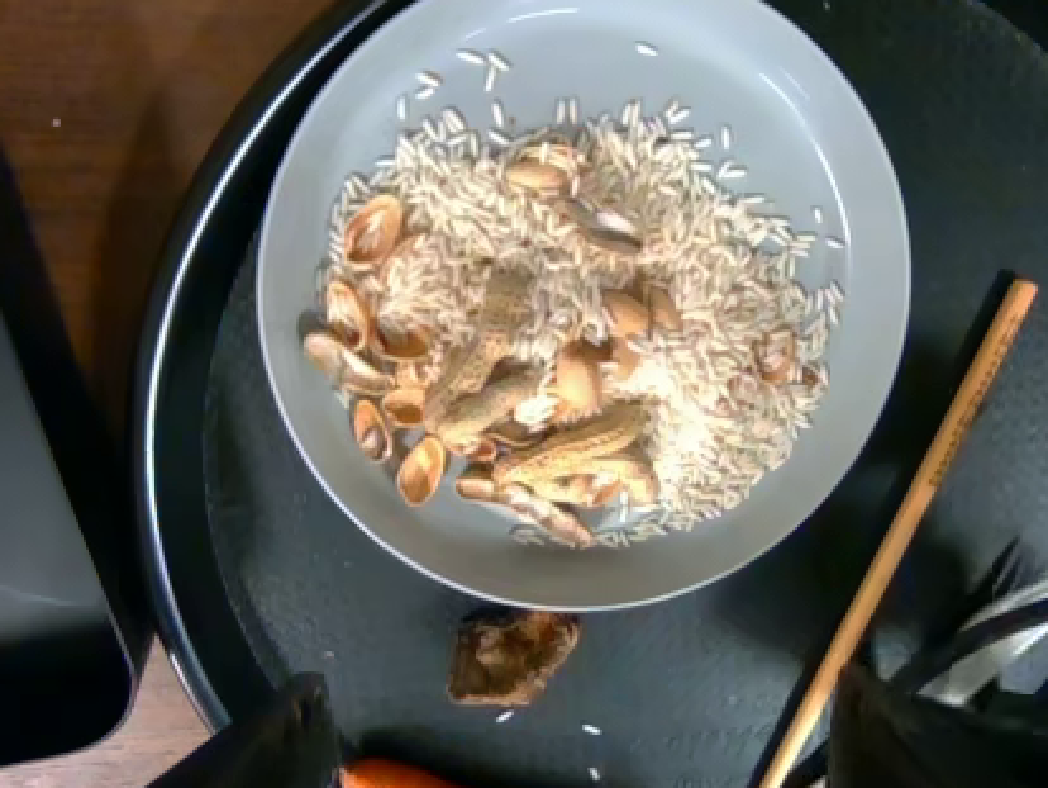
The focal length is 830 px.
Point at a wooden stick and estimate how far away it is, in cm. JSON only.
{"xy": [1023, 292], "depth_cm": 26.6}
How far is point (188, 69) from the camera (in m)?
0.225
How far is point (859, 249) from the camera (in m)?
0.248
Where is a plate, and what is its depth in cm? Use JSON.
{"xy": [573, 24], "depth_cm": 22.4}
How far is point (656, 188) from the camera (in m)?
0.236
